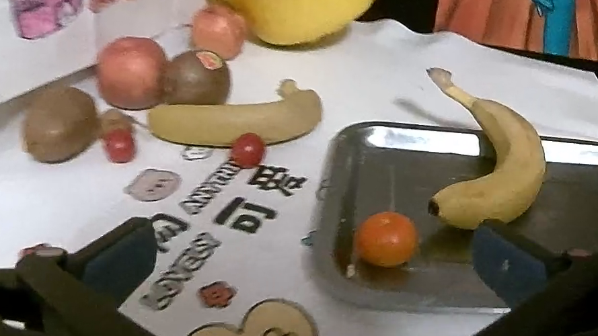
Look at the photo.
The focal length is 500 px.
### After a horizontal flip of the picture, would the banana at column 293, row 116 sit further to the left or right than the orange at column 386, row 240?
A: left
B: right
B: right

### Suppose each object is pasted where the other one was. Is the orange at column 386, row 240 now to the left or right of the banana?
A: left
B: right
A: left

